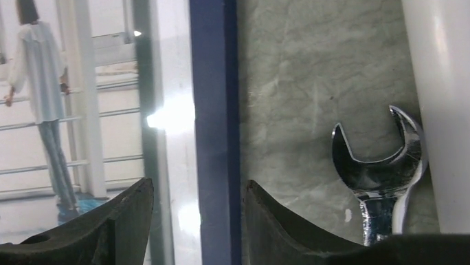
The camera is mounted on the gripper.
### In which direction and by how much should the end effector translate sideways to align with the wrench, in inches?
right 3.6 inches

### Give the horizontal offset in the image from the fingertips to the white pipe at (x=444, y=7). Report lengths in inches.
right 3.7 inches

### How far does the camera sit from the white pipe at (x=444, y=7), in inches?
4.4 inches

